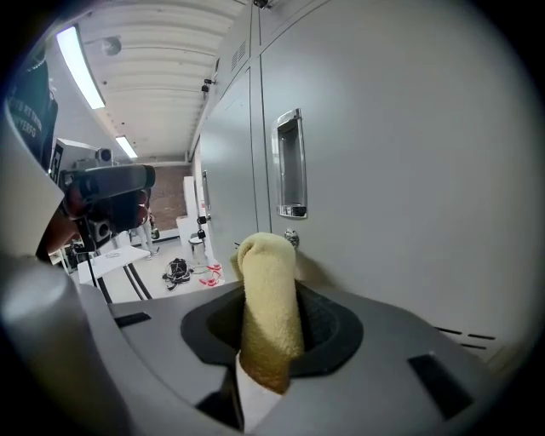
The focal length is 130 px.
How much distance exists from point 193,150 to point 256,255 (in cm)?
482.2

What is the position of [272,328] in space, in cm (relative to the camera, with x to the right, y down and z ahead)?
(-0.1, 7.2, 6.7)

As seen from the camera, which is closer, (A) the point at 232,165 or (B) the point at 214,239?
(A) the point at 232,165

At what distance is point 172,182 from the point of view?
3.960 metres

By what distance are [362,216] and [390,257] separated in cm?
3.4

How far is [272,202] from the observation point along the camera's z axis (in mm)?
151

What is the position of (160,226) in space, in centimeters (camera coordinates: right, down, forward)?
(-420.2, 40.6, 386.8)

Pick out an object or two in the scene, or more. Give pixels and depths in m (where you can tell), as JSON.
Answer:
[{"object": "recessed handle", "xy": [290, 162], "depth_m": 0.120}, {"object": "grey locker door", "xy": [401, 187]}, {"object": "cloth", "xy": [268, 298]}]

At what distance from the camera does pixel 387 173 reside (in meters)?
0.061

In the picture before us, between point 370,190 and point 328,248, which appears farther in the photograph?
point 328,248

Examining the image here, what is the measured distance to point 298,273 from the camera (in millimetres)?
135

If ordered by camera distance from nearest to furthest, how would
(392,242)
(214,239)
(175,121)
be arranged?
1. (392,242)
2. (214,239)
3. (175,121)

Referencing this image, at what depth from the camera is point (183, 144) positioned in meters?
3.248

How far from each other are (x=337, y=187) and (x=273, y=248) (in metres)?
0.066

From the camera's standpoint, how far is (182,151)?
3.742 meters

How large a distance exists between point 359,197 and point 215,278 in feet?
4.114

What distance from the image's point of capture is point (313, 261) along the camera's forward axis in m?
0.117

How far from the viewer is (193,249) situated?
2.571m
